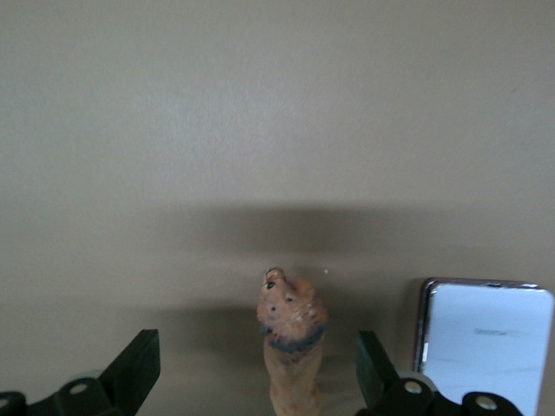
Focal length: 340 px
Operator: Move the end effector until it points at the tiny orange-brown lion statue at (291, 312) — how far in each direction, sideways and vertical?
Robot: right 1.5 centimetres, up 1.9 centimetres
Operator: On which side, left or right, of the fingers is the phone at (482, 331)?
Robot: right
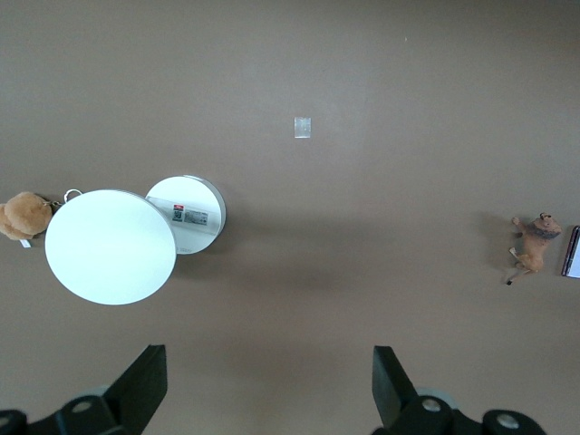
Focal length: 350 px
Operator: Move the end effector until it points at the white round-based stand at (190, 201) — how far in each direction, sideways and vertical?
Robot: left 14.1 centimetres, up 6.0 centimetres
